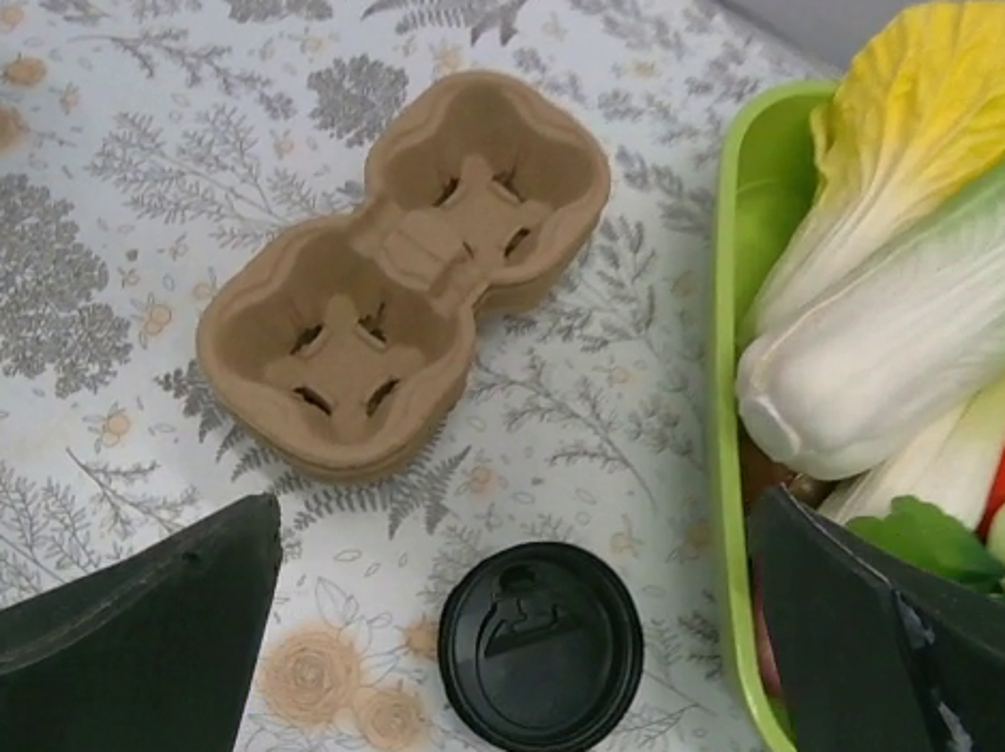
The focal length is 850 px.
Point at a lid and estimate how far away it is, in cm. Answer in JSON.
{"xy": [541, 648], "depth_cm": 37.8}
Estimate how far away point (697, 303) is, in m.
0.477
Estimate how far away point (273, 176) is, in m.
0.459
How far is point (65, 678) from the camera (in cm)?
8.0
